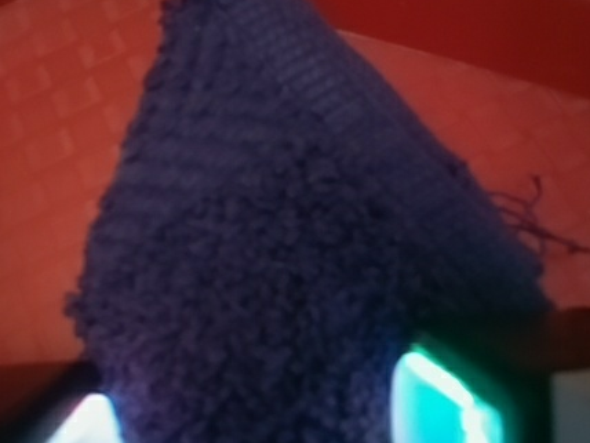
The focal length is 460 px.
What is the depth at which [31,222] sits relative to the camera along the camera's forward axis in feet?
0.258

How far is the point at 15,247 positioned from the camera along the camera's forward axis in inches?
3.05

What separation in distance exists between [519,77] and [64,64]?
0.288ft

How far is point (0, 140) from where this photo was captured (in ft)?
0.272

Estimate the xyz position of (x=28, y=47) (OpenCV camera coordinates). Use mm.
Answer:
(-55, -36, 88)

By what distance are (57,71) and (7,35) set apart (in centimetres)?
1.6

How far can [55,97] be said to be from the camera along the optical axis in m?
0.085

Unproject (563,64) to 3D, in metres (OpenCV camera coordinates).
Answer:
(0.048, -0.028, 0.083)

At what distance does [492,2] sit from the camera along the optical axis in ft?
0.258

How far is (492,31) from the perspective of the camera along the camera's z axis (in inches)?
3.22

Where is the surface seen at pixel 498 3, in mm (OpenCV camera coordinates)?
(35, -37, 79)

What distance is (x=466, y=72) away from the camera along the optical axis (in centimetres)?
8.7

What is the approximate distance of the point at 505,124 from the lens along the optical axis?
8.5cm

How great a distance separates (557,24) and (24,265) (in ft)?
0.336

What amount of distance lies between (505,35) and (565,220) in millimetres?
34

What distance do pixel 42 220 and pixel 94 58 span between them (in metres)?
0.034

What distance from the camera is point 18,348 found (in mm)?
73
